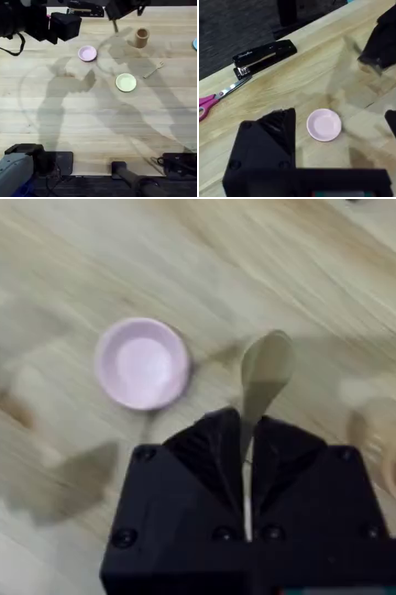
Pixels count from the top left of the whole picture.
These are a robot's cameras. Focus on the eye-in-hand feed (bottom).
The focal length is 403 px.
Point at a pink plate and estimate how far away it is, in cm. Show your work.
Position in the image: (143, 363)
Edge pixels: (95, 364), (189, 364)
Span in pixels = 189 - 95 = 94 px
Actual span: about 8.2 cm
Distance from the camera = focal length * actual span / span in pixels = 403 * 8.2 / 94 = 35.2 cm
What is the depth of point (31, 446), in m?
0.361
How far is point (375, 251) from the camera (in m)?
0.355
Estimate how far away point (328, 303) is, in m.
0.357
